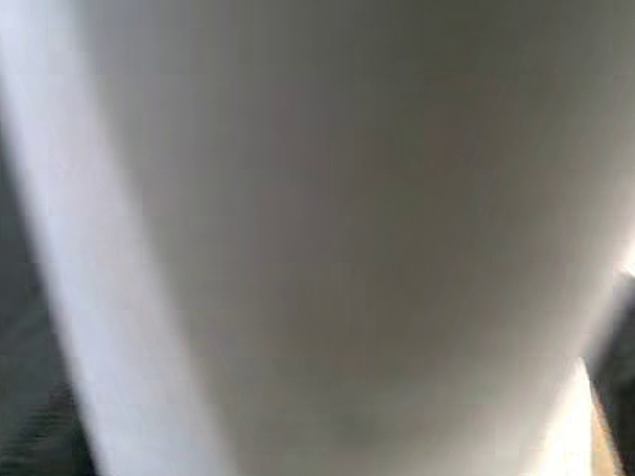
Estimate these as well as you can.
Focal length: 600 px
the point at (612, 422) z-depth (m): 0.08
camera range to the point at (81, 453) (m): 0.06
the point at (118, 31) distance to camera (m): 0.05
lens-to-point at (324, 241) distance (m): 0.05
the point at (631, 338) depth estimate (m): 0.07
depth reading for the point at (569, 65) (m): 0.04
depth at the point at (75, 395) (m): 0.06
